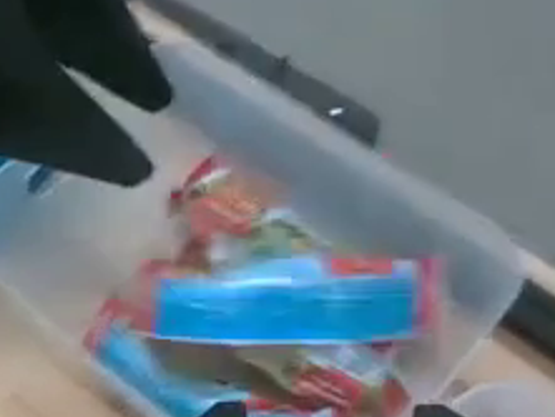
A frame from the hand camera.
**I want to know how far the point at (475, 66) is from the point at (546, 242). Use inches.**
16.3 in

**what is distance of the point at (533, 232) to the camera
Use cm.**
144.9 cm

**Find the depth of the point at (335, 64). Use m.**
1.662 m

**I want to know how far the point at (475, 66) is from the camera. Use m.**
1.663 m

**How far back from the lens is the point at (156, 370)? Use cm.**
36.0 cm

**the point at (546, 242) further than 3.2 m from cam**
no

